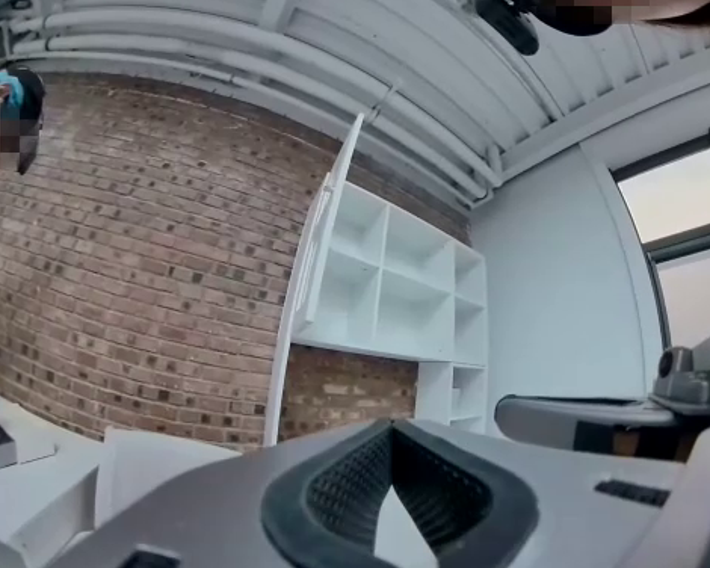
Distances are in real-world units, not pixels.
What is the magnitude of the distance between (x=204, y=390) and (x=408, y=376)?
3.216ft

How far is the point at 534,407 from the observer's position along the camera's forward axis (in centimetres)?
8.1

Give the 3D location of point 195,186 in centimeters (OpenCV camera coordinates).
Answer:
(-74.3, -46.0, 95.3)

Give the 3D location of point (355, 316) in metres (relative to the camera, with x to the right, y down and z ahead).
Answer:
(0.002, 0.137, 0.963)

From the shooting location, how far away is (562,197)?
44.98 inches

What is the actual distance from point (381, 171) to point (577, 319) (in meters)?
1.561

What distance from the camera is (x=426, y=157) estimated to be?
1.373 meters

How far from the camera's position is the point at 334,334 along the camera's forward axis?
0.977m

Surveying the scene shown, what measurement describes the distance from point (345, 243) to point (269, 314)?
0.482 meters

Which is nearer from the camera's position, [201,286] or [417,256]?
[201,286]

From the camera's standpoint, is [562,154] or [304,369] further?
[562,154]

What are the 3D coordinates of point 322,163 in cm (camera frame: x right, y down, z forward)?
(-20.5, -71.6, 131.6)

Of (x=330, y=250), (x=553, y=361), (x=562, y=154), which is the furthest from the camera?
(x=562, y=154)

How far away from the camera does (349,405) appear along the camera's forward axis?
3.237 feet

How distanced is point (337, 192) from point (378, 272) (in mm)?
426

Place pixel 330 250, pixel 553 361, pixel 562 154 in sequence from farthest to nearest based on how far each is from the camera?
pixel 562 154
pixel 553 361
pixel 330 250

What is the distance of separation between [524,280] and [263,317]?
5.109 feet

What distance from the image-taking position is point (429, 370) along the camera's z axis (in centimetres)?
102.2

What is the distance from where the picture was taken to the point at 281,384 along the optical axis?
0.613 m

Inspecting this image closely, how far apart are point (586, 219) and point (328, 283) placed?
156.9 cm

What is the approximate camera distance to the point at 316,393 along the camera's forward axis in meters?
0.942

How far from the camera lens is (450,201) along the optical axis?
5.991ft

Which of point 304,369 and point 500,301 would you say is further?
point 500,301
